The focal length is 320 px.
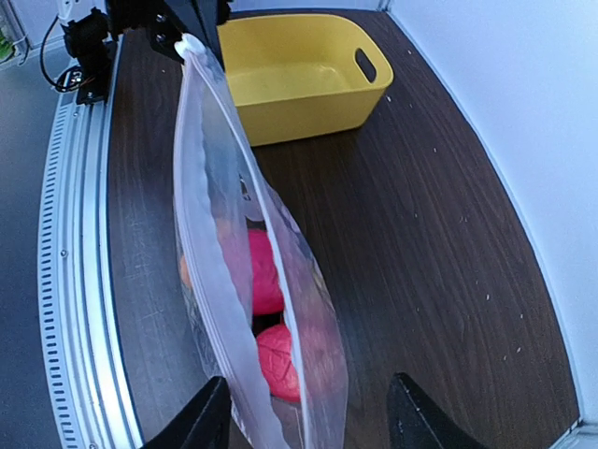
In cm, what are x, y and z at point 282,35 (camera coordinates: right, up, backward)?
(-3.8, 33.8, -50.3)

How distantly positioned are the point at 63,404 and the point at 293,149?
51.5cm

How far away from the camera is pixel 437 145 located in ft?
1.815

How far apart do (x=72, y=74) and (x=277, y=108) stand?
505 mm

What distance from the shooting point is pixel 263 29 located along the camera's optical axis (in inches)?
18.97

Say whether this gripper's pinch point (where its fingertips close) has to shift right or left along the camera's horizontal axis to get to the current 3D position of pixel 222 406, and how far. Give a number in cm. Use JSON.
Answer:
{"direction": "left", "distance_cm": 2.7}

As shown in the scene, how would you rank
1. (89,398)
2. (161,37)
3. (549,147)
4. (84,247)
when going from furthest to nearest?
1. (549,147)
2. (84,247)
3. (89,398)
4. (161,37)

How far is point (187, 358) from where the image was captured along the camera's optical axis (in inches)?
13.83

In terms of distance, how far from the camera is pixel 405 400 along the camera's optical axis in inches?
2.83

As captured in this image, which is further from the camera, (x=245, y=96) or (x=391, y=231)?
(x=245, y=96)

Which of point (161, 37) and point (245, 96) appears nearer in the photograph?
point (161, 37)

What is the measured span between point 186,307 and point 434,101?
612 millimetres

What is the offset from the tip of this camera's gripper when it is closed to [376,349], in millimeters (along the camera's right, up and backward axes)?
(94, -114, -300)

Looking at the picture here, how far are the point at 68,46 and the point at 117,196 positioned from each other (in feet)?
1.037

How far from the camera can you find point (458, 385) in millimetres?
383

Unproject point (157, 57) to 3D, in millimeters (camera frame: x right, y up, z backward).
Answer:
(-303, 341, -547)

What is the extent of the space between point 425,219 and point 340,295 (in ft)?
0.625

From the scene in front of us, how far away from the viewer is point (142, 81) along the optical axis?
0.516 m

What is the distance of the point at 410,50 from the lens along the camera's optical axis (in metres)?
0.681

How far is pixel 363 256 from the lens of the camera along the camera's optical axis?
44.1 centimetres

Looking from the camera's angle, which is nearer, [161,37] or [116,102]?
[161,37]

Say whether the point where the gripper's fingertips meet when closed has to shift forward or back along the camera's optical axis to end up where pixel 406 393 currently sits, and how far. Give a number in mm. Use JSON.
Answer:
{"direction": "back", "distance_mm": 18}

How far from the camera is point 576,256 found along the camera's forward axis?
0.424 meters

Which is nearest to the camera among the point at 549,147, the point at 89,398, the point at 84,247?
the point at 89,398

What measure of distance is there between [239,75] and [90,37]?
11.66 inches

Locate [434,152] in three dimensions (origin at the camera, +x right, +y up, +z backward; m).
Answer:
(0.244, 0.131, -0.545)

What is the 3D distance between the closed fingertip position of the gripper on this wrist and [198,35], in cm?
19.7
